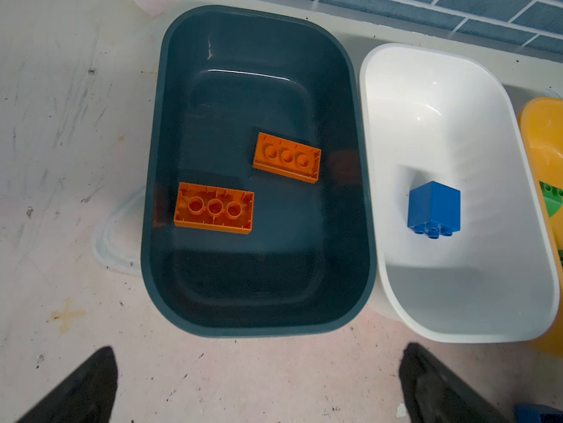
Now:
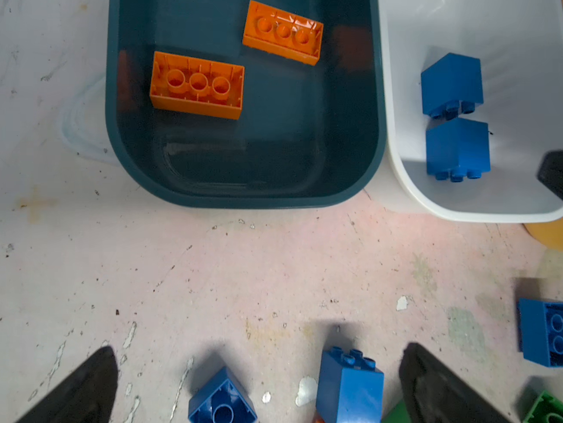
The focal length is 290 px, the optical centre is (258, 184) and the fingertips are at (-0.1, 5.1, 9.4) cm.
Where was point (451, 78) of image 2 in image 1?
[433, 203]
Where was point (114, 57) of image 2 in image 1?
[152, 192]
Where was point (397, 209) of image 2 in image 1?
[392, 317]
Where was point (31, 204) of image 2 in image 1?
[63, 316]
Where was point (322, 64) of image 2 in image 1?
[320, 183]
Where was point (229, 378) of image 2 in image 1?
out of view
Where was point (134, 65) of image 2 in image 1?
[161, 192]
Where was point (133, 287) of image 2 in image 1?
[148, 396]
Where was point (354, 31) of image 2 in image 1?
[346, 157]
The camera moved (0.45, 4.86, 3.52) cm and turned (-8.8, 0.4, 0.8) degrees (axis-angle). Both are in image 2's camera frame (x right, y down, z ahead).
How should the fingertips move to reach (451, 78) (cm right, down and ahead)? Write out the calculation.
Match in image 1: (433, 203)
Lens distortion: small, but non-square pixels can throw off triangulation
Depth by eye ≈ 24.1 cm
Right of the camera ≈ 16.1 cm
Down from the camera ≈ -8.3 cm
From the fingertips = (right, down, depth) − fingertips = (16.1, -8.3, 24.1) − (-0.1, 5.1, 9.4) = (16.2, -13.4, 14.7) cm
Is that point where the fingertips would close? no
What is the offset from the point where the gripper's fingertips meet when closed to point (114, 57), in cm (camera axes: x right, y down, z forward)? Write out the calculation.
Match in image 1: (152, 192)
Lens distortion: small, but non-square pixels can throw off triangulation
Depth by eye ≈ 15.4 cm
Right of the camera ≈ -7.6 cm
Down from the camera ≈ -6.3 cm
From the fingertips = (right, down, depth) − fingertips = (-7.6, -6.3, 15.4) − (-0.1, 5.1, 9.4) = (-7.5, -11.4, 6.0) cm
Is that point where the fingertips would close? no
